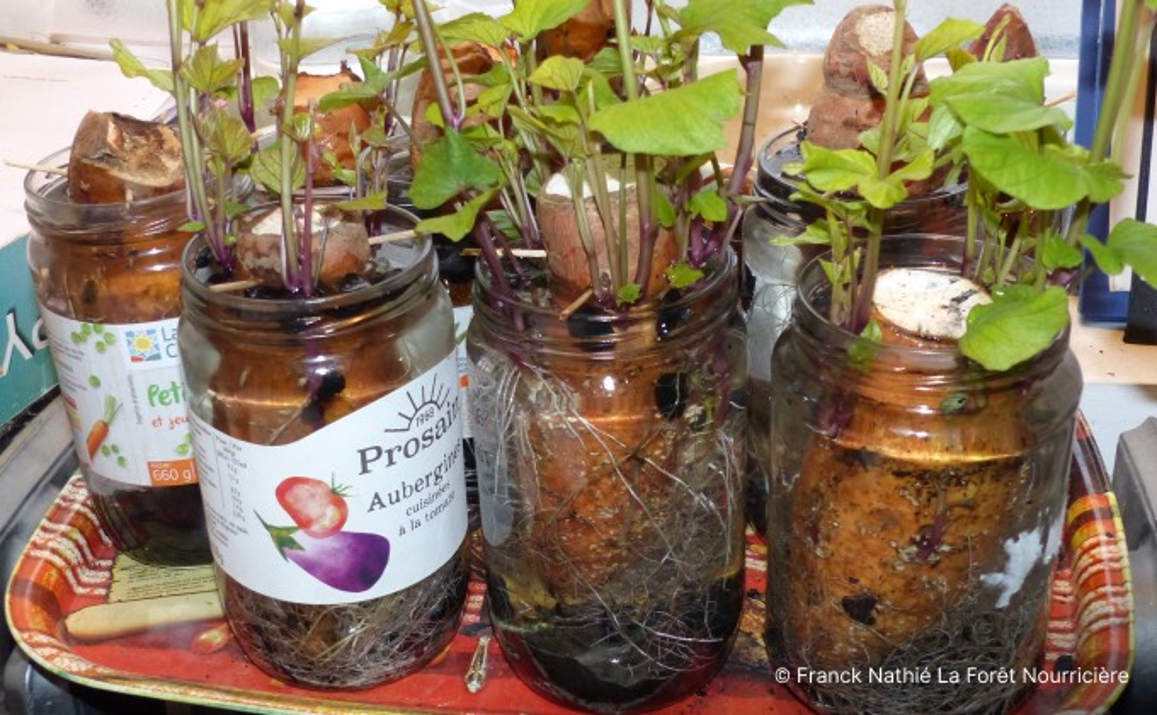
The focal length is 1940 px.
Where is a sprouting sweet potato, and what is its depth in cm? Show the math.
Location: (574, 249)
Opposite edges: (540, 227), (672, 263)
Size in the image = sqrt((672 - 540)^2 + (263 - 227)^2) = 137 px
Actual size: about 4.5 cm
Distance from the camera = focal length * actual size / size in the image = 1940 * 4.5 / 137 = 63.7 cm
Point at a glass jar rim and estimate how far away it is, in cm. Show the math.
Location: (892, 353)
Opposite edges: (800, 285), (1065, 349)
Size in the image = sqrt((1065 - 800)^2 + (349 - 285)^2) = 273 px
Actual size: about 8.8 cm
Distance from the camera = focal length * actual size / size in the image = 1940 * 8.8 / 273 = 62.5 cm
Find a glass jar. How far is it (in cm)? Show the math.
Location: (330, 465)
Opposite edges: (317, 298), (354, 686)
Size in the image = sqrt((354 - 317)^2 + (686 - 298)^2) = 390 px
Actual size: about 13.1 cm
Distance from the camera = focal length * actual size / size in the image = 1940 * 13.1 / 390 = 65.2 cm
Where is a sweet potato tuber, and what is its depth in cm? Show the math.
Location: (327, 249)
Opposite edges: (237, 247), (368, 251)
Size in the image = sqrt((368 - 237)^2 + (251 - 247)^2) = 131 px
Actual size: about 4.4 cm
Distance from the camera = focal length * actual size / size in the image = 1940 * 4.4 / 131 = 65.2 cm
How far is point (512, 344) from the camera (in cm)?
63.9
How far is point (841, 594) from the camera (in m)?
0.638
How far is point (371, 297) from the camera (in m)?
0.632
